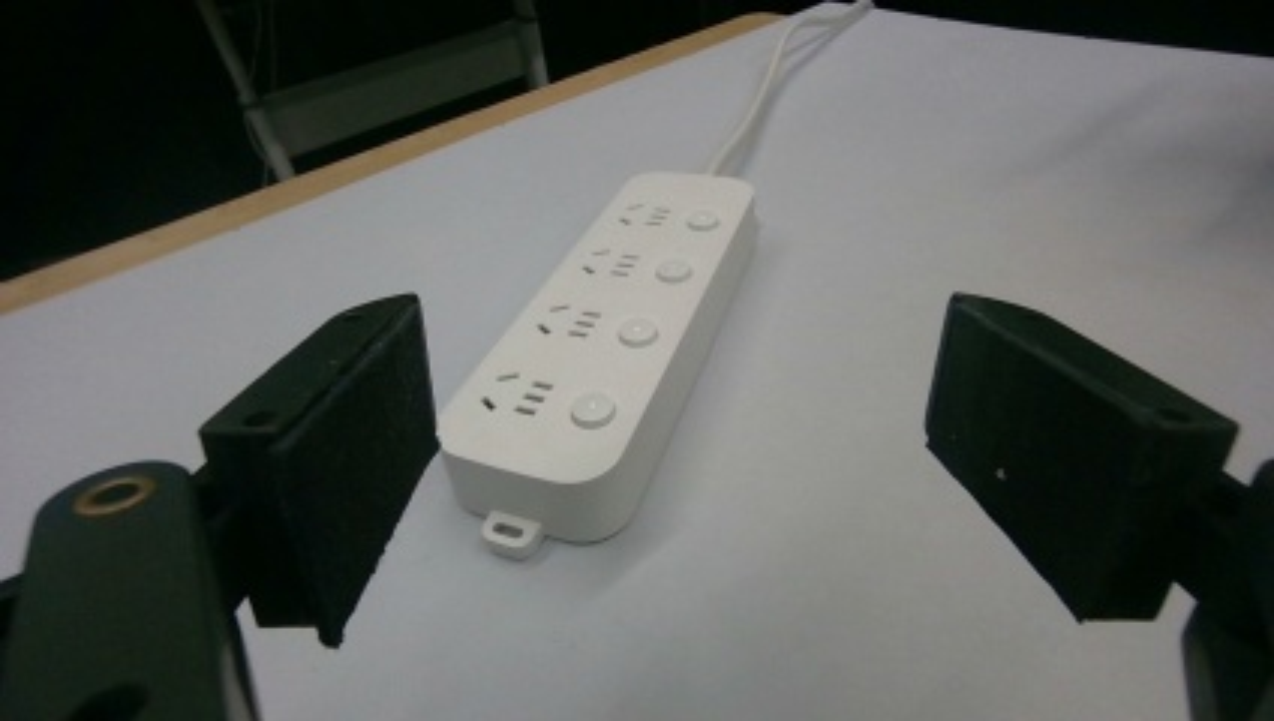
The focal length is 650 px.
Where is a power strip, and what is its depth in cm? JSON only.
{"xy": [560, 416], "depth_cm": 22.0}
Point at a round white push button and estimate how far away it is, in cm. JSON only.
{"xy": [638, 331], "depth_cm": 24.8}
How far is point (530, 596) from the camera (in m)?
0.203
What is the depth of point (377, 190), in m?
0.448
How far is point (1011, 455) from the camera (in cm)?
8.6
